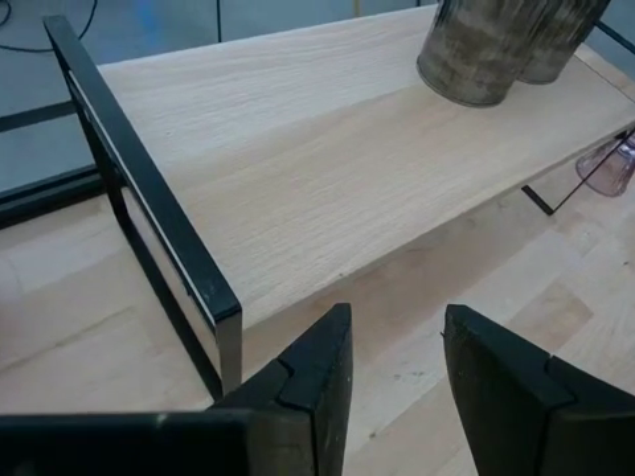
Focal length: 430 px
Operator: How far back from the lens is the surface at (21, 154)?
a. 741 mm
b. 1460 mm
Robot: b.
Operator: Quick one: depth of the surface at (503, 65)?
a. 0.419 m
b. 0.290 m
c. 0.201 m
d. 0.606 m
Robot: b.
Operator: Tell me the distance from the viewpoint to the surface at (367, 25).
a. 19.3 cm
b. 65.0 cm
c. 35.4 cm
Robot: c.
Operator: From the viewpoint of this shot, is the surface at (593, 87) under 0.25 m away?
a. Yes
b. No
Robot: b.
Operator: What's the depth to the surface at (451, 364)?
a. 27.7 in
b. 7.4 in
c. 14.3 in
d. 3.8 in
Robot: d.
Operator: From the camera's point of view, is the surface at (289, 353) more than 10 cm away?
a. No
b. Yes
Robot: a.
